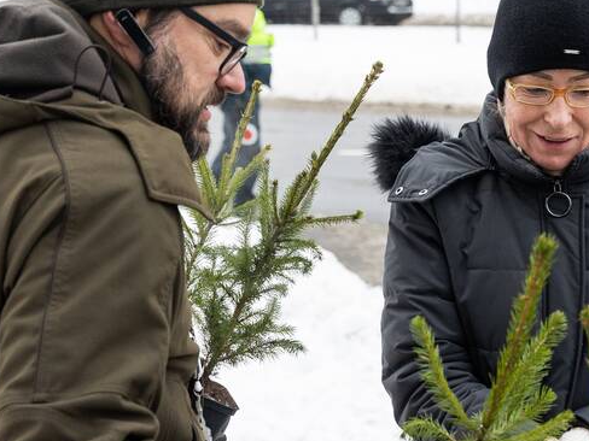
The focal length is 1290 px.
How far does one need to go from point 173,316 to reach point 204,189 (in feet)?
5.41

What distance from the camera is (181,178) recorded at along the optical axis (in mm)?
1635

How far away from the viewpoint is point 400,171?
9.22 feet

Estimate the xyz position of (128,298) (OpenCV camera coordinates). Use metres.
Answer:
(-0.20, 0.09, 1.54)

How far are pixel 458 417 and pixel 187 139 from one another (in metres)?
0.59

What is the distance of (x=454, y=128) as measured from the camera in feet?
46.7

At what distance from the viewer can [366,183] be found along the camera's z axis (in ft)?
36.3

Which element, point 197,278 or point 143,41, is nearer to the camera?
point 143,41

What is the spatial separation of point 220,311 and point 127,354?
140 cm

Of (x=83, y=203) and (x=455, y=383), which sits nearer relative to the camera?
(x=83, y=203)

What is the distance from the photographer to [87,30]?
1804 mm

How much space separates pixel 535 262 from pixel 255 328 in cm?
154

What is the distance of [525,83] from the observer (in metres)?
2.57

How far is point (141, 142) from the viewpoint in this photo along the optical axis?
5.31 feet

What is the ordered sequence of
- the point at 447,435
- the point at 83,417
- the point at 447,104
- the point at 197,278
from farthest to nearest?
the point at 447,104, the point at 197,278, the point at 447,435, the point at 83,417

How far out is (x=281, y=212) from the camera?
2957 mm

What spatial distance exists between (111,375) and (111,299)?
89 mm

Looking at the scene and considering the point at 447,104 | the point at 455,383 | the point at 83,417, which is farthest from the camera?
the point at 447,104

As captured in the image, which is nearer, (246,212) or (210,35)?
(210,35)

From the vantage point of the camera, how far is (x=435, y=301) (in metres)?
2.54

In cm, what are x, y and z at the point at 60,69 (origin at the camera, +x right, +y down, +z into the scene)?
(-30, -20, 167)

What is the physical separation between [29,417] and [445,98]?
15457 mm

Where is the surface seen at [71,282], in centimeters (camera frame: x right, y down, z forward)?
(-26, 7, 151)
